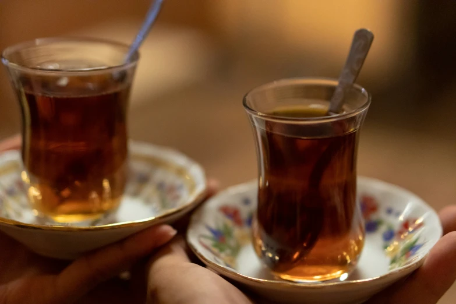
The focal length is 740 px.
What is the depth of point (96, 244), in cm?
35.6
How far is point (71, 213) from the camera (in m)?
0.381
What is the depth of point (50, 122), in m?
0.369
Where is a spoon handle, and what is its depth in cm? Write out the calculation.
Pixel: (351, 67)
Edges: (331, 113), (367, 29)
Apparent size = sqrt((367 - 331)^2 + (113 - 29)^2) = 91 px
Real size ≈ 4.2 cm
Depth = focal length * real size / apparent size = 740 * 4.2 / 91 = 34.2 cm
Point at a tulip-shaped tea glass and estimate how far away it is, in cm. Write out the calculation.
Pixel: (306, 178)
Edges: (303, 78), (311, 279)
Apparent size = sqrt((311 - 303)^2 + (279 - 78)^2) = 201 px
Real size ≈ 9.1 cm
Depth = focal length * real size / apparent size = 740 * 9.1 / 201 = 33.5 cm
